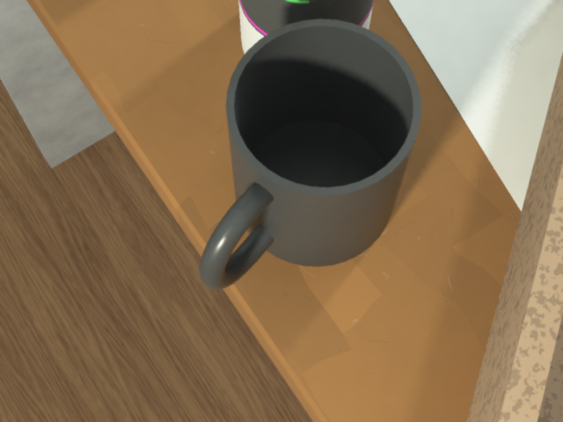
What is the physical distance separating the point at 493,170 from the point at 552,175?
2.52 inches

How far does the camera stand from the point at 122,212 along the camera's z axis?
4.587 feet

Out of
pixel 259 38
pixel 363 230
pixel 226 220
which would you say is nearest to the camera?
pixel 226 220

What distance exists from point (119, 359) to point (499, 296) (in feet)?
3.168

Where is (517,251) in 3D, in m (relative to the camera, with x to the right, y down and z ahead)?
(0.099, 0.017, 0.412)

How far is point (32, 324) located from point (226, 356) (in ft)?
0.880

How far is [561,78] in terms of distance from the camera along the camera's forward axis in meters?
0.442

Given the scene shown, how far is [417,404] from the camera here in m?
0.410

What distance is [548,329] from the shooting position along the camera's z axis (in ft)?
1.129

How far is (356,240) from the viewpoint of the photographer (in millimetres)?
409

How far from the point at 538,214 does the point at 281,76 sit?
0.384 feet

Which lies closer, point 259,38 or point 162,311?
point 259,38

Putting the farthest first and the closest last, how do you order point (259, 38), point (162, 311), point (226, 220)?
point (162, 311) > point (259, 38) > point (226, 220)

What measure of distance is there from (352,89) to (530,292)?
0.118 metres

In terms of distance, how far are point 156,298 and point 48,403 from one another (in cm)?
19.8

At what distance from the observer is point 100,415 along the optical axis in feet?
4.262

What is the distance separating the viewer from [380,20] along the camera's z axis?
47.3 cm

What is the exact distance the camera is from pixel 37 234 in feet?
4.547

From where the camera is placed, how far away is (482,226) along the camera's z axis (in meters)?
0.437

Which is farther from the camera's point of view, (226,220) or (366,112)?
(366,112)

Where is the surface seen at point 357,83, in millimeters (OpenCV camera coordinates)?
(32, -53, 408)

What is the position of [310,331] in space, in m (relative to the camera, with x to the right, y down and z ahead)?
(0.013, 0.052, 0.420)

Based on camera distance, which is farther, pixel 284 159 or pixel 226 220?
pixel 284 159
